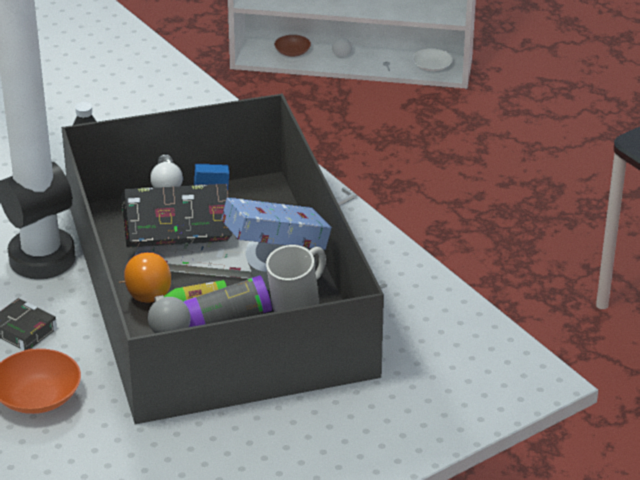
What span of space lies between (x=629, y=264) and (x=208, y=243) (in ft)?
5.102

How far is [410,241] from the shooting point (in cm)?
316.6

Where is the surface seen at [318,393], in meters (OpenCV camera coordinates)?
(-0.002, 0.242, 2.846)

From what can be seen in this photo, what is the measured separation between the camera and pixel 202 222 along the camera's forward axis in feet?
10.122

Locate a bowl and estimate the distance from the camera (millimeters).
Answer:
(38, 380), 2863 millimeters

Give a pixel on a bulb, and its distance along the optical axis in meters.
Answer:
[166, 173], 3.105 meters

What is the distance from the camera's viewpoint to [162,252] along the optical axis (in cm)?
310.6

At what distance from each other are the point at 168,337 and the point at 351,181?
198.3cm

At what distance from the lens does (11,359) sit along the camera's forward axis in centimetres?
285.8

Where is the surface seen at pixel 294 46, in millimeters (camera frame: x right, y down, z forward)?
(-73, -551, 5143)

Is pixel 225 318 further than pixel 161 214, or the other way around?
pixel 161 214

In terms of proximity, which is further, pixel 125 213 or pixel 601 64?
pixel 601 64

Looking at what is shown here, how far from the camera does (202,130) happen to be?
10.589ft

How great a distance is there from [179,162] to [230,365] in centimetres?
59.8

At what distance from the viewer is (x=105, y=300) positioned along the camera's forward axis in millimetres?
2903

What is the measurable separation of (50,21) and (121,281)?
96.8 centimetres

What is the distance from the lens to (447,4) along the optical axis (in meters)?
4.979

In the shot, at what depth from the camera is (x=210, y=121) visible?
10.568 feet

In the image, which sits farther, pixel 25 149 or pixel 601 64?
pixel 601 64
